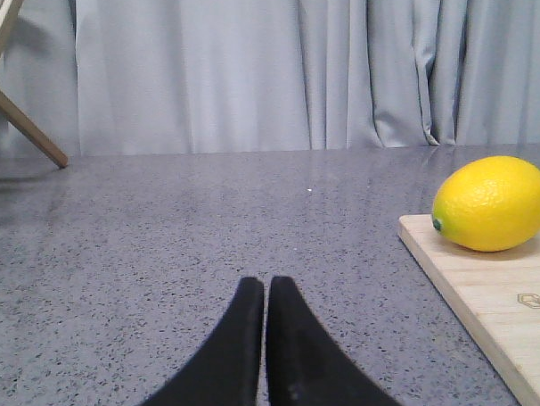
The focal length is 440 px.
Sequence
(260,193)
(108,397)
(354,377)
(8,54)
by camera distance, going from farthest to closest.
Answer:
(8,54), (260,193), (108,397), (354,377)

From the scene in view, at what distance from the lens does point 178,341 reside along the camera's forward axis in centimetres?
27.4

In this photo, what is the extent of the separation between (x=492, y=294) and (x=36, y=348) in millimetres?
280

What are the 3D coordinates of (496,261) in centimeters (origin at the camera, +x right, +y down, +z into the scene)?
(15.9, 4.1, 31.5)

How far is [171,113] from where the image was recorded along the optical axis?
2.293 feet

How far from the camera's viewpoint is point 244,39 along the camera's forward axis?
664 mm

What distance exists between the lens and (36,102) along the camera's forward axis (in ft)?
2.236

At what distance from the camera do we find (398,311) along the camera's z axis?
11.63 inches

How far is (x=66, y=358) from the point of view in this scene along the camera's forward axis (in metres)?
0.263

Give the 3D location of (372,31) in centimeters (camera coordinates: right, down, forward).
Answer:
(15.5, -26.0, 66.1)

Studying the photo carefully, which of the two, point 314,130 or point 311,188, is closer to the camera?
point 311,188

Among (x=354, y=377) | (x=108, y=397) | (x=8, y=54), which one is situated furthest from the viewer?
(x=8, y=54)

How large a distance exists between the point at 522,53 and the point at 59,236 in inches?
28.05

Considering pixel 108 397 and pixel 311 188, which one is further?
pixel 311 188

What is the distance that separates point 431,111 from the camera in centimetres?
69.8

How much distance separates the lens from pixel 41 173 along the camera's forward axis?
0.633 m

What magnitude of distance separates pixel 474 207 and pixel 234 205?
0.846 feet

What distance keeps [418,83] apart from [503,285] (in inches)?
17.89

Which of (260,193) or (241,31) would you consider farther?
(241,31)

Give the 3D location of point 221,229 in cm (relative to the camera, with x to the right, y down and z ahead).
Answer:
(-4.7, 2.6, 42.8)

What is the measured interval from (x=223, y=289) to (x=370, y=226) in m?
0.170

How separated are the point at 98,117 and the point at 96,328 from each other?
19.14 inches

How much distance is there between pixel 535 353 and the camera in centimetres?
22.8
